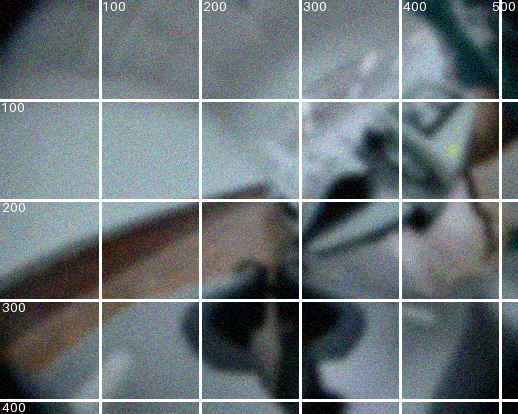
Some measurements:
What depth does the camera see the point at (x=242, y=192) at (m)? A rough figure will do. 1.4
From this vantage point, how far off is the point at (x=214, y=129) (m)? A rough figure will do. 1.5
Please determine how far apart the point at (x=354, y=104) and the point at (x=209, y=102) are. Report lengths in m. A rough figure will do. 5.8
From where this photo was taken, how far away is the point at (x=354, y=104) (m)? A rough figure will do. 4.0
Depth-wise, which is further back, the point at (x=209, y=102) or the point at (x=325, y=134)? point at (x=325, y=134)
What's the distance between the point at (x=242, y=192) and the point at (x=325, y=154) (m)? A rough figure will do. 5.0
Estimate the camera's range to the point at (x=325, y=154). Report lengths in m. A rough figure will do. 5.0
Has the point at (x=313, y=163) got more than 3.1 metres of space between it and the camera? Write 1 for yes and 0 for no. 1
